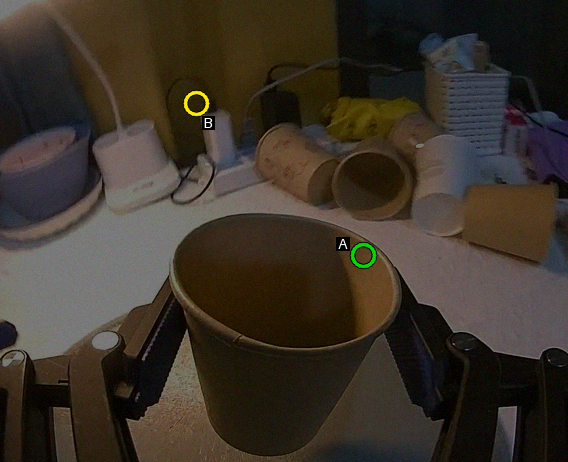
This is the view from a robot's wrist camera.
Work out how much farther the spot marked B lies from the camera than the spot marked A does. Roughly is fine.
~295 mm.

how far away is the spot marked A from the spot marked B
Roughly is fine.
~370 mm.

